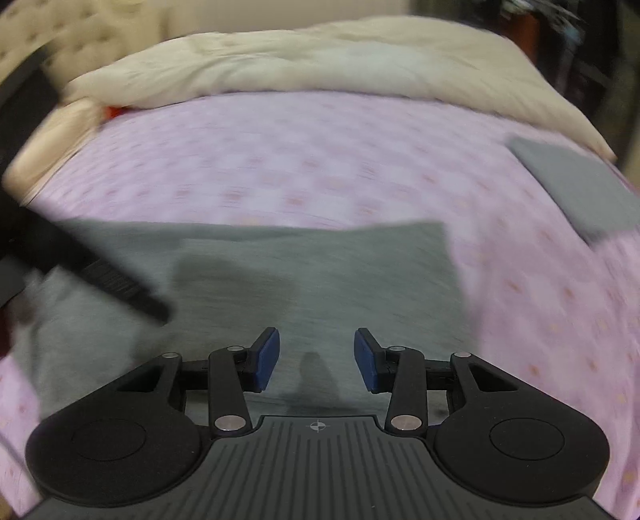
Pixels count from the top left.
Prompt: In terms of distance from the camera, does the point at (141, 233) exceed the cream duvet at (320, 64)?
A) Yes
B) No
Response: B

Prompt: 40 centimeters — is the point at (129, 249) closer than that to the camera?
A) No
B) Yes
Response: B

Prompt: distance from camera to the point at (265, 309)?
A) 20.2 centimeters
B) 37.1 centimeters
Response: A

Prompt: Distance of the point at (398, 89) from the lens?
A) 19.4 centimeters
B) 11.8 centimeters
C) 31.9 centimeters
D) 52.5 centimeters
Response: D

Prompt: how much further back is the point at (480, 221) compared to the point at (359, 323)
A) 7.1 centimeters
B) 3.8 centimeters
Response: A

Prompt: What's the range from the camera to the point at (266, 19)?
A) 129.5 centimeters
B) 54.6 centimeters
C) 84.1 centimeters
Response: A

